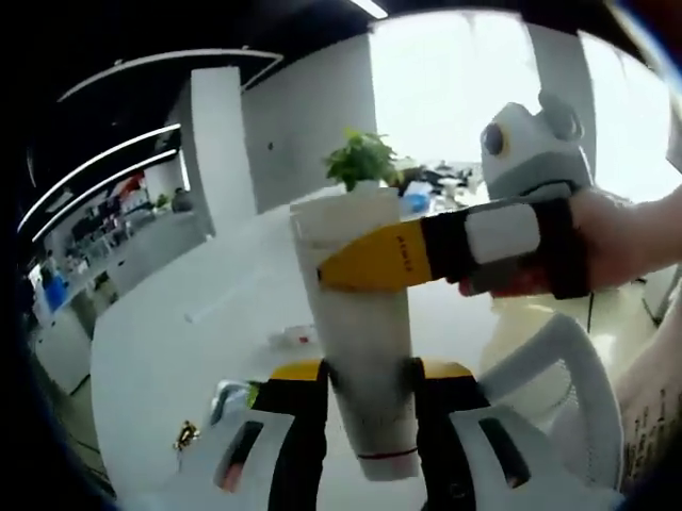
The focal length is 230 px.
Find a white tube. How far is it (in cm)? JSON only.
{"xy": [363, 327], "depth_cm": 9.1}
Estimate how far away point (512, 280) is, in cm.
9.6
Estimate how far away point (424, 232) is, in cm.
8.5
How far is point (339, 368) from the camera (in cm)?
9.8
